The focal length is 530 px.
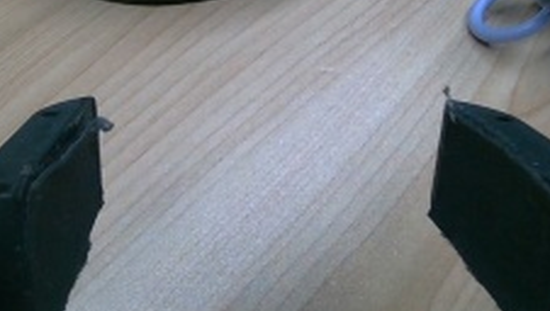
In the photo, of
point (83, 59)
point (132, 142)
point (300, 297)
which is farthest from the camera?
point (83, 59)

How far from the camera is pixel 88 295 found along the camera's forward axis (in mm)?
134

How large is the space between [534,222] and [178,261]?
87 mm

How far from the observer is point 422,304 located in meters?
0.130

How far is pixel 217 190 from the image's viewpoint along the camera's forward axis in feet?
0.488

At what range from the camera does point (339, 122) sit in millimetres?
160

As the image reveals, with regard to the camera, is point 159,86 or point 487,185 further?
point 159,86

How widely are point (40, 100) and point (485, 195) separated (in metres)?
0.141

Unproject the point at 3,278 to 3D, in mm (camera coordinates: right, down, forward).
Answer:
(-36, 17, 69)

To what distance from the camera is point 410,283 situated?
13.3 cm

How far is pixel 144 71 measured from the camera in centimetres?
17.6

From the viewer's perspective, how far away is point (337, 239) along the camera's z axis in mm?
140

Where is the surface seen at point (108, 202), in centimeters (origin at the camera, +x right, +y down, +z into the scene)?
(-4.8, 1.4, 14.8)

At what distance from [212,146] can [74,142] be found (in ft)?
0.244

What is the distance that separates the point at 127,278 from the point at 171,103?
0.058 metres

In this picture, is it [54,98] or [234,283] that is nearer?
[234,283]

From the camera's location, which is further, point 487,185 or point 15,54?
point 15,54

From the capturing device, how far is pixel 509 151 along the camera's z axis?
8.2 centimetres

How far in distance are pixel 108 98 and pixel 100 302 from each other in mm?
68

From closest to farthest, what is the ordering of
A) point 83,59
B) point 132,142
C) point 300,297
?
point 300,297, point 132,142, point 83,59

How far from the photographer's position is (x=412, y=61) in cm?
17.2

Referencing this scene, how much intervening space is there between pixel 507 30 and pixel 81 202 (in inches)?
5.48

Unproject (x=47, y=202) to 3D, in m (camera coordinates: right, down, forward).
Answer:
(-0.033, 0.007, 0.074)
